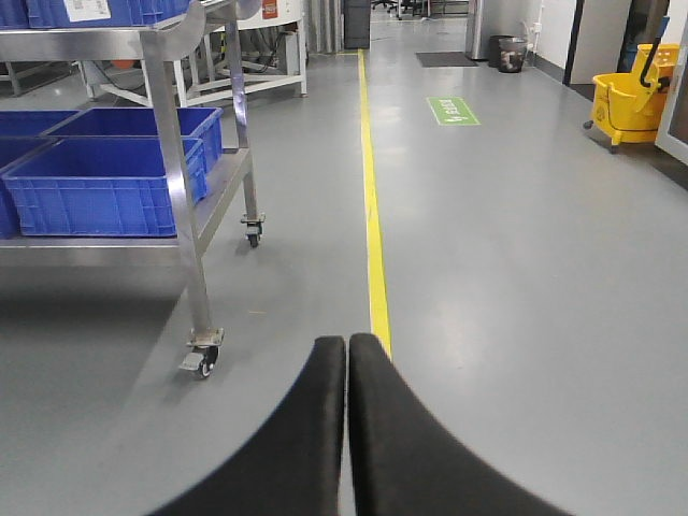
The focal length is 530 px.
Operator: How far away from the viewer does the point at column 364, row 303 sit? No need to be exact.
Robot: 1.8 metres
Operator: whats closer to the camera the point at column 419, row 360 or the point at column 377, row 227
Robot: The point at column 419, row 360
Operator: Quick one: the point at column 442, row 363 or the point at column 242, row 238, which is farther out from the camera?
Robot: The point at column 242, row 238
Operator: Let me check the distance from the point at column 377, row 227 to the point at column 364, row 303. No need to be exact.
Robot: 0.6 metres
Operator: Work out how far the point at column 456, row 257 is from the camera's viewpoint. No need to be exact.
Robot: 2.0 metres
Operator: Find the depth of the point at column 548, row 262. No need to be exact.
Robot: 2.0 metres
